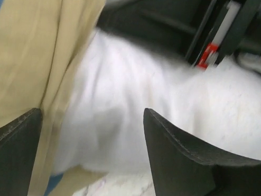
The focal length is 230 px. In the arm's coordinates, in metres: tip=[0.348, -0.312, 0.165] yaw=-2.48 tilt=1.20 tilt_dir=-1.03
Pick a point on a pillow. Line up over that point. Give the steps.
Pillow: pixel (130, 98)
Where the gripper would land: (88, 115)
Gap right in the picture ≈ 0.030 m
Gap up in the picture ≈ 0.013 m
Picture right, in the arm's axes = (cos(yaw), sin(yaw)) = (cos(-2.48), sin(-2.48)) = (-0.789, -0.614)
Picture up, in the arm's axes = (-sin(yaw), cos(yaw)) = (0.614, -0.789)
Move = gap right * picture right + gap up * picture up = 0.030 * (-0.789, -0.614) + 0.013 * (0.614, -0.789) = (-0.016, -0.029) m
Goal = tip + move = (0.348, -0.312) + (-0.016, -0.029) = (0.332, -0.341) m
Distance to move = sqrt((-0.016)^2 + (-0.029)^2) = 0.033 m
Lined up before the move (within 0.02 m)? 0.033 >= 0.02, so no
